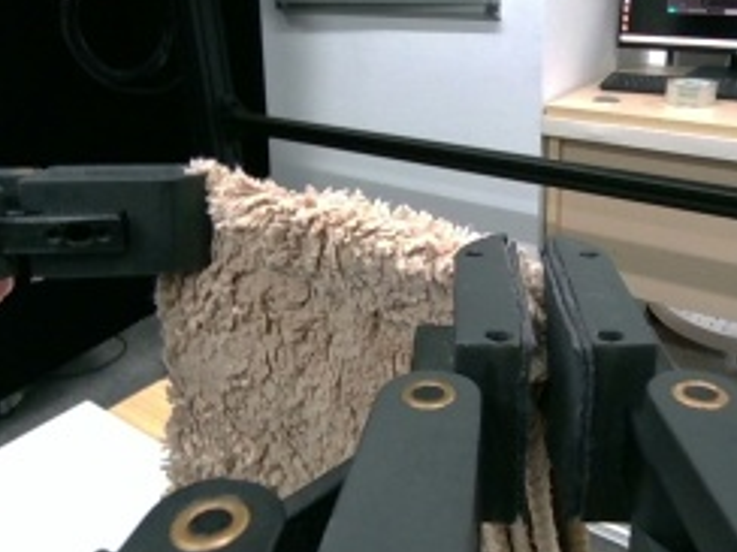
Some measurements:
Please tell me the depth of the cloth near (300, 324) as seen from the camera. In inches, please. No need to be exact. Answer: About 6in.
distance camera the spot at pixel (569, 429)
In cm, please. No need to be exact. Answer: About 8cm.
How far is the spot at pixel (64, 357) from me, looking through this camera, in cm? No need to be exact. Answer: About 180cm.
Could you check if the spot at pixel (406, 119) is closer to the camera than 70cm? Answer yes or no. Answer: No.
